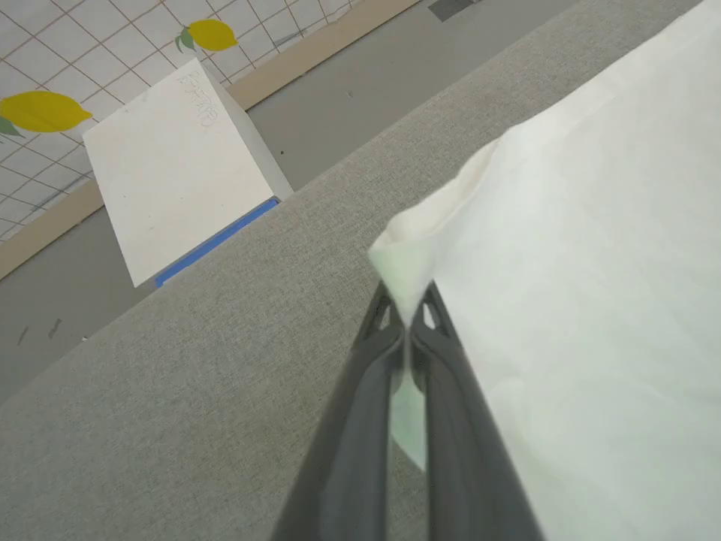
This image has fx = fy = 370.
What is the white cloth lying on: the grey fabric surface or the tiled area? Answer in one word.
Fabric
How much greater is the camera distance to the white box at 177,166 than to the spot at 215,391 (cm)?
33.8
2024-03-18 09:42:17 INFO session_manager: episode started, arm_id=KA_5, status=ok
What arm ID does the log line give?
KA_5
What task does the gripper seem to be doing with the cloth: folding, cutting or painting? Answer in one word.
Folding
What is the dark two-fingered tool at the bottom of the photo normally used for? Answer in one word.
Gripping
